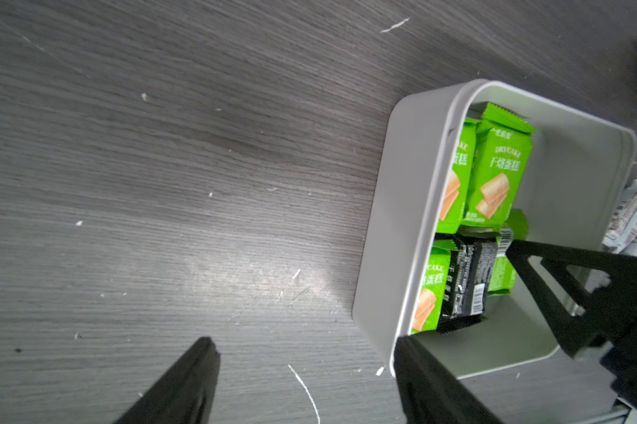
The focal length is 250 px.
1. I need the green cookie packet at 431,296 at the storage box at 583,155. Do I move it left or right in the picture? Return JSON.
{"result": "right"}
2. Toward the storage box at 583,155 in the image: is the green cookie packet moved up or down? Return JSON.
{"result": "up"}
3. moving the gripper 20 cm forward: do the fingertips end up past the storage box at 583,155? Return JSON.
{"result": true}
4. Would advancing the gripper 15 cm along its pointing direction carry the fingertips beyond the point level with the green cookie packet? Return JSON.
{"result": true}
